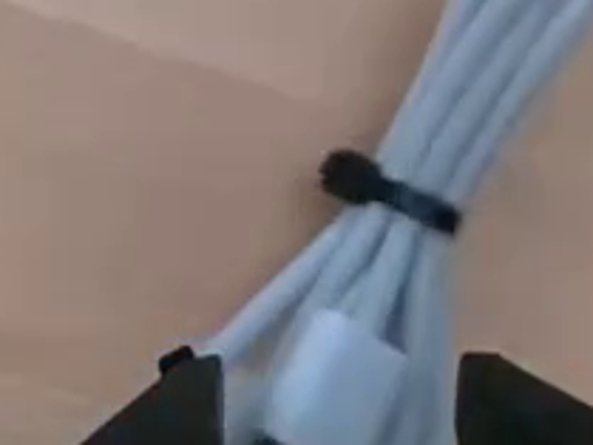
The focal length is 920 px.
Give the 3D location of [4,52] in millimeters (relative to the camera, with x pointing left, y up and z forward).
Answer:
(40, 23, 123)

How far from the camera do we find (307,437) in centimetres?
11.1

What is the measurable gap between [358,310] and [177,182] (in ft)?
0.100

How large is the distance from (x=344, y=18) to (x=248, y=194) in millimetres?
28

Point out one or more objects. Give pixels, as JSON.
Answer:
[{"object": "short whitish cable", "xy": [458, 151]}]

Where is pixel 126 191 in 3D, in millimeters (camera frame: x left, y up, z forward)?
(23, 4, 124)

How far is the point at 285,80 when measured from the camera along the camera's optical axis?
0.128 m

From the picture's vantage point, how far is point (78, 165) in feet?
0.404

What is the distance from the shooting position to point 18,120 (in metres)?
0.122

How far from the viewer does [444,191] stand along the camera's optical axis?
4.80 inches

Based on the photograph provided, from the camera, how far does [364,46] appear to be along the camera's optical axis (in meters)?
0.130

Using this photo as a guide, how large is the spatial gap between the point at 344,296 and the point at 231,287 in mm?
17

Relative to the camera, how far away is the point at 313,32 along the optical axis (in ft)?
0.422

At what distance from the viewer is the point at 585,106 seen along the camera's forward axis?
0.134 meters
